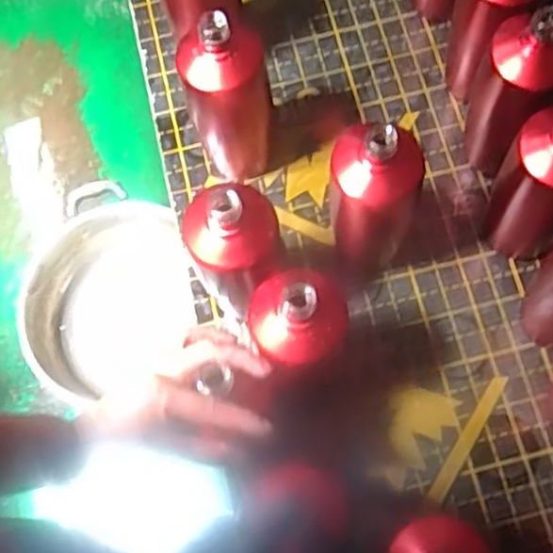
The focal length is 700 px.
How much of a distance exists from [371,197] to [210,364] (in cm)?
19.4

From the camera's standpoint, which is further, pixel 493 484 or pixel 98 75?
pixel 98 75

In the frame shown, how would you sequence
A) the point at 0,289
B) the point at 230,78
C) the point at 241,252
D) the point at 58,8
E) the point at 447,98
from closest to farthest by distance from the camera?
the point at 241,252 < the point at 230,78 < the point at 447,98 < the point at 0,289 < the point at 58,8

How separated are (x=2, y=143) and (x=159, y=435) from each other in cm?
115.1

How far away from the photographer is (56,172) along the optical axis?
1.44 meters

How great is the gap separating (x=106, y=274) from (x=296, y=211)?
547 mm

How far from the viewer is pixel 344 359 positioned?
71.7cm

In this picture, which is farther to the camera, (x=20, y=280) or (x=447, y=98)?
(x=20, y=280)

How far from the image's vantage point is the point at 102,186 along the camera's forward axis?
1195mm

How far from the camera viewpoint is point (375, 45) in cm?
83.8

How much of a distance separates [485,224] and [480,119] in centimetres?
10.9

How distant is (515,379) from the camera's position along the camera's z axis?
687 mm

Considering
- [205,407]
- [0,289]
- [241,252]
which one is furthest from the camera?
[0,289]

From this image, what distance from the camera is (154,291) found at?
122.3 centimetres

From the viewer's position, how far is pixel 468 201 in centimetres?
76.5

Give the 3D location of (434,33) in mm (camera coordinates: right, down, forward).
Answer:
(187, -286, 836)

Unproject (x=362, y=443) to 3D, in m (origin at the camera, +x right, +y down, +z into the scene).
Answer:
(0.085, 0.164, 0.683)

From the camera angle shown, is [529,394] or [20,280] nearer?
[529,394]

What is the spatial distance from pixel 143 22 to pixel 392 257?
42.8cm

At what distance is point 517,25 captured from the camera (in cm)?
62.4

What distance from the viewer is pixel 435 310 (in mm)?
721

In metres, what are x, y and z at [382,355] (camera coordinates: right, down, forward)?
(0.109, 0.081, 0.713)

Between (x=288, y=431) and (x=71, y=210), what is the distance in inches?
26.95
